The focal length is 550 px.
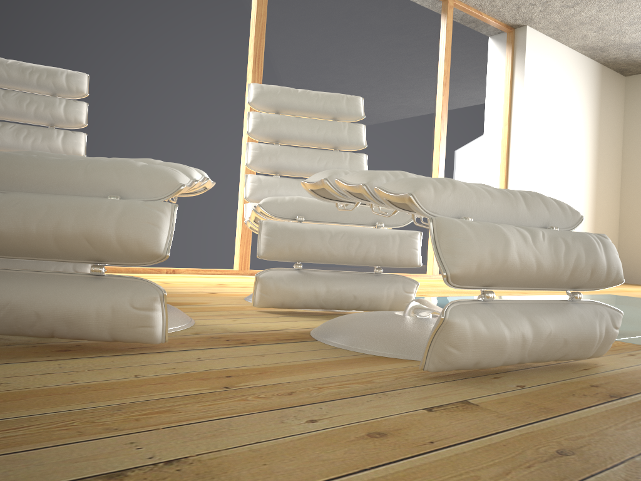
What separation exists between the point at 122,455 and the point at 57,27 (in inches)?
114

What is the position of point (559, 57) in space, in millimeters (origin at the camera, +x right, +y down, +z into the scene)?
(2450, -1701, 5692)

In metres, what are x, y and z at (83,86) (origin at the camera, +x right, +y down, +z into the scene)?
(-1.10, -0.63, 2.57)

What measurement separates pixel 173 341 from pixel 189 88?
2439 millimetres

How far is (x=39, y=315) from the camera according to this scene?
106 centimetres

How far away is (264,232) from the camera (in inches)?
69.9

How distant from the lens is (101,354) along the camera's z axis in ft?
3.45

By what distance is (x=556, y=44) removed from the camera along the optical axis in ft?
18.6

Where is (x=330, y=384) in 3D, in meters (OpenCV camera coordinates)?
(0.02, 0.27, 0.94)

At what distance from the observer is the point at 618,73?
21.3 ft

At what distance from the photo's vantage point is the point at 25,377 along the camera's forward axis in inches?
34.0

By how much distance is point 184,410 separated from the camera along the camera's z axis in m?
0.75

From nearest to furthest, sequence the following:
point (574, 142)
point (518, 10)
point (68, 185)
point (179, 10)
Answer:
point (68, 185), point (179, 10), point (518, 10), point (574, 142)

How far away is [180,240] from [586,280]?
8.42ft

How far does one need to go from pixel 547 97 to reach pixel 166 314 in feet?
17.5

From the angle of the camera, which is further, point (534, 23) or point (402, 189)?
point (534, 23)

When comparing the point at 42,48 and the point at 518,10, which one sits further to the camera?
the point at 518,10

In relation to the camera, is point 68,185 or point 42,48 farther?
point 42,48

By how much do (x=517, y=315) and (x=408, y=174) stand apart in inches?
16.2

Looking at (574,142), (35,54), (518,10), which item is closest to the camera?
(35,54)

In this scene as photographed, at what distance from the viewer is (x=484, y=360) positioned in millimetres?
1032

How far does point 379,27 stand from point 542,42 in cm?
211

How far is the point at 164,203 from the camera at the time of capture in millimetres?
1124
